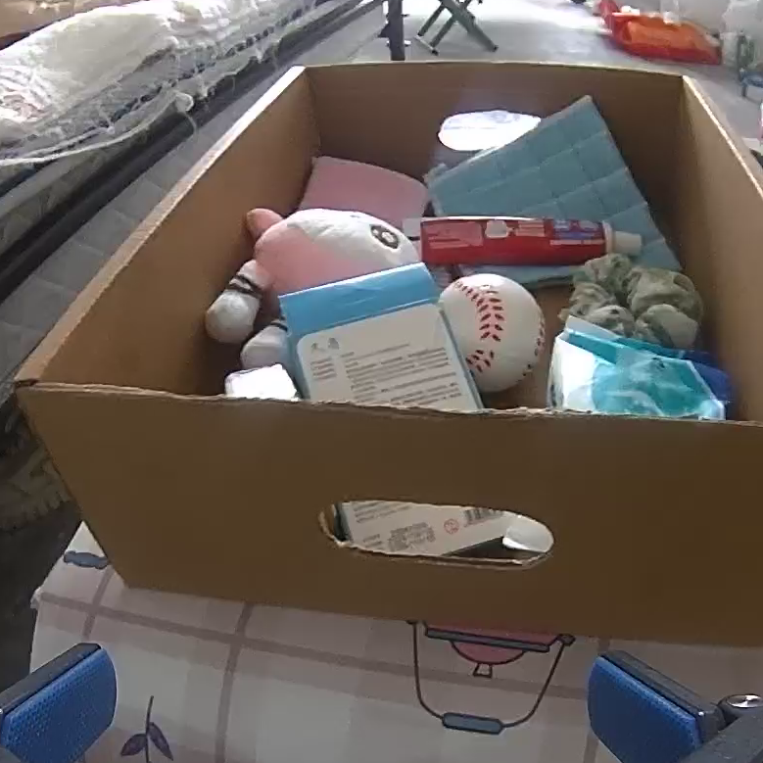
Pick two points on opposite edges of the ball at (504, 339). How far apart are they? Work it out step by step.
Actual span ≈ 5.4 cm
Endpoints: (472, 274), (524, 378)
Apparent span = √((524 − 472)² + (378 − 274)²) = 116 px
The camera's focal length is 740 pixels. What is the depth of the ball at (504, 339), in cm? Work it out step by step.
Distance from the camera = focal length × actual span / apparent span = 740 × 5.4 / 116 = 34.4 cm
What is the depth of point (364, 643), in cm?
27.5
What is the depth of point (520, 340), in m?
0.322
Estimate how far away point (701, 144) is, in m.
0.365
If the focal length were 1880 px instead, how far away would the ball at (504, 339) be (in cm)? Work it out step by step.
Distance from the camera = focal length × actual span / apparent span = 1880 × 5.4 / 116 = 87.5 cm
